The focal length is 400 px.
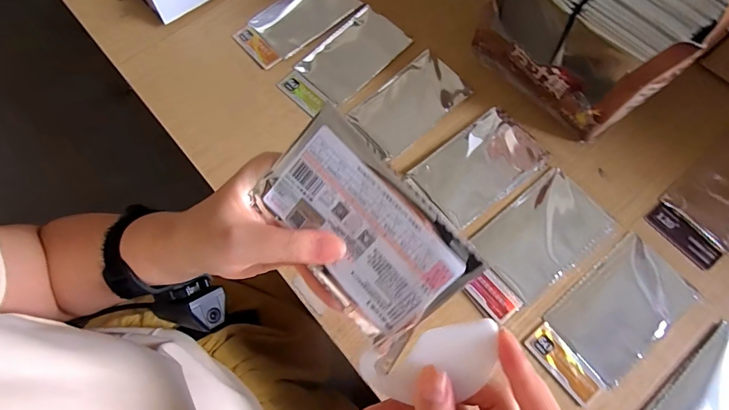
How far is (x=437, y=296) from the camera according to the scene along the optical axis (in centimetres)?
19.8

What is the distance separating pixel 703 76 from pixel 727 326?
261mm

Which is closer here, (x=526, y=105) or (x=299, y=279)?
(x=299, y=279)

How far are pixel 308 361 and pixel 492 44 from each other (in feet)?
1.50

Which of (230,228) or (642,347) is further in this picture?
(642,347)

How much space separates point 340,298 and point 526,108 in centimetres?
30.8

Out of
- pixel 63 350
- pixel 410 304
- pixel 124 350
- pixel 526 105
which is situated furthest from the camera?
pixel 526 105

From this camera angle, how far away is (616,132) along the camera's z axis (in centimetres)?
40.4

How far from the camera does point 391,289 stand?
20.6 centimetres

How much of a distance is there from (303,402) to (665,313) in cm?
38.9

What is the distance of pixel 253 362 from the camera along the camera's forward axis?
468 mm

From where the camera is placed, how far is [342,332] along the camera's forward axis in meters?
0.34

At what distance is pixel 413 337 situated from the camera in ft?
0.67

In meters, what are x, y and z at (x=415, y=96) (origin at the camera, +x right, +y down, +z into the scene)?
(0.055, -0.117, 0.429)

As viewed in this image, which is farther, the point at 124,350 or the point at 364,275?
the point at 124,350

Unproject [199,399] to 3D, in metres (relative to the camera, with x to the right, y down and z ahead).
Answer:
(-0.146, 0.173, 0.353)

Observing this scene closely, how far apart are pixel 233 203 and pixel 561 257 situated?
11.33 inches

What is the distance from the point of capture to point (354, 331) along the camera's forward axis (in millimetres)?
345

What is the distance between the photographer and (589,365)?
1.086 ft

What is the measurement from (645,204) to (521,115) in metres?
0.14

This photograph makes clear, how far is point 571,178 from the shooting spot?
0.39m

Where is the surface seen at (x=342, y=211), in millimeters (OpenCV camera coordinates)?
(-12, 3, 213)

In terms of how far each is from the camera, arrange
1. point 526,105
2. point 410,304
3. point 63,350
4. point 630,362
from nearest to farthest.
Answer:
point 410,304 < point 63,350 < point 630,362 < point 526,105
